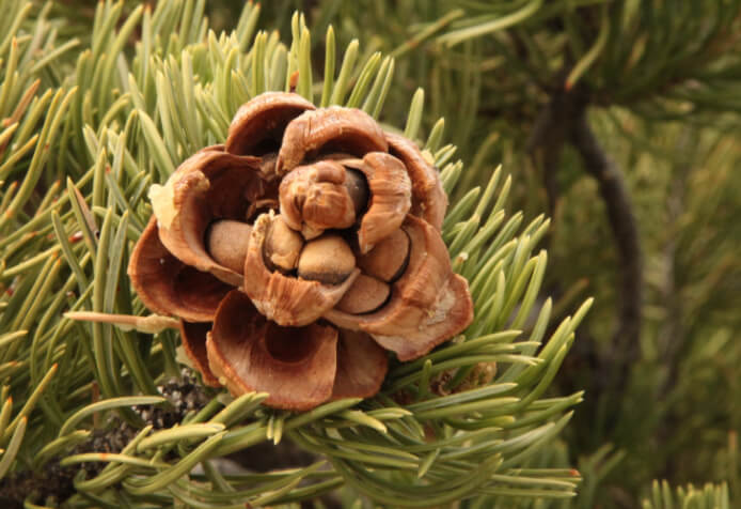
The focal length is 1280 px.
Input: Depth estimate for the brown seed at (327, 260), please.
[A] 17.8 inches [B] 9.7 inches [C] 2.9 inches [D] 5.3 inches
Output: B
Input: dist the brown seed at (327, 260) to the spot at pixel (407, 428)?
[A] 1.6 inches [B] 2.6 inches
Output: A
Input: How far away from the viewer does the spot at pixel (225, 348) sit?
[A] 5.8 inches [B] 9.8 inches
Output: B
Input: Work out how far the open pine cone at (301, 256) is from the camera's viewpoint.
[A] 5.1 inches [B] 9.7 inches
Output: B
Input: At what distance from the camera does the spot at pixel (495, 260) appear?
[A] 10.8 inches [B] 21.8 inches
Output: A
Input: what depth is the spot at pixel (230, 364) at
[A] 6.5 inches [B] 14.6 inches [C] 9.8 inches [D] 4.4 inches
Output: C
